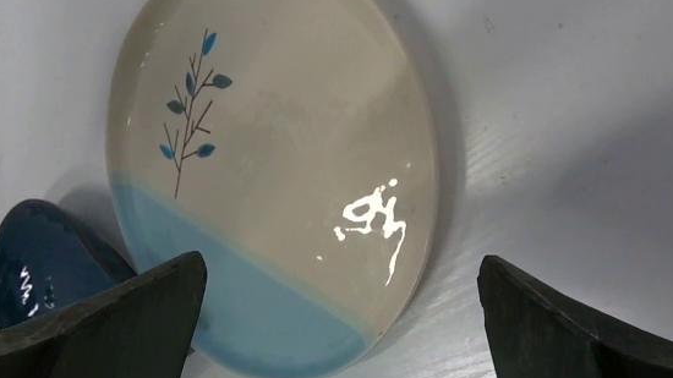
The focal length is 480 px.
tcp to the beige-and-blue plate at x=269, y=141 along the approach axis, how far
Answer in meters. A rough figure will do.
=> 0.09 meters
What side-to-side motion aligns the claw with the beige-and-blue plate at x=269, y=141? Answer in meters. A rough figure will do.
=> Left: 0.04 meters
